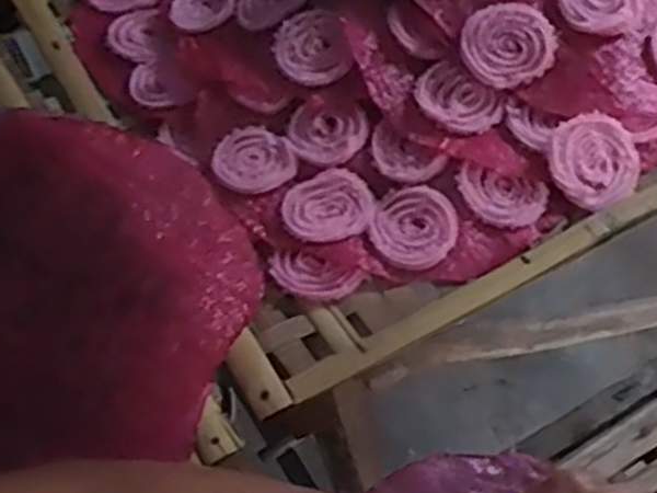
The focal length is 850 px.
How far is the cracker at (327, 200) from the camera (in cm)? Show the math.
Edge pixels: (279, 207), (374, 207)
True size ≈ 7.7 cm
Size in the image = 374 - 279 = 95 px
Depth = focal length × true size / size in the image = 850 × 7.7 / 95 = 68.9 cm
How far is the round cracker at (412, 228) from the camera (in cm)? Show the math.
Edge pixels: (367, 229), (459, 229)
True size ≈ 7.3 cm
Size in the image = 459 - 367 = 92 px
Depth = focal length × true size / size in the image = 850 × 7.3 / 92 = 67.4 cm
